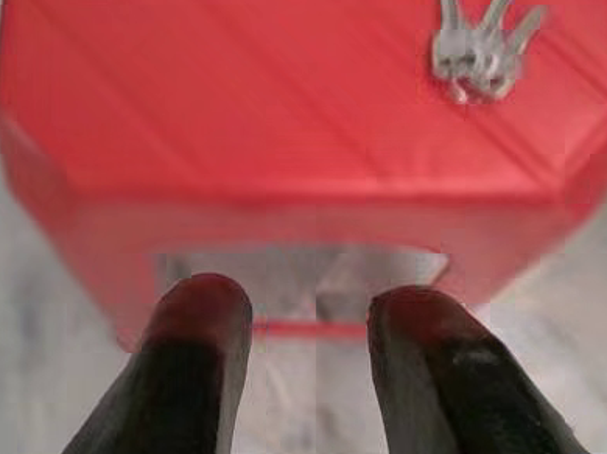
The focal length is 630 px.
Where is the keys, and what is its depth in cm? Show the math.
Position in the image: (481, 42)
Endpoints: (435, 32), (525, 50)
Apparent span = √((525 - 435)² + (50 - 32)²) = 92 px
Actual span ≈ 3.8 cm
Depth = focal length × actual span / apparent span = 630 × 3.8 / 92 = 26.0 cm
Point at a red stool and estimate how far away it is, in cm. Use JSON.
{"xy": [235, 78], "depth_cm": 25.6}
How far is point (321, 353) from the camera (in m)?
0.67
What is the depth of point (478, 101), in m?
0.25
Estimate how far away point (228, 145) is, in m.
0.25
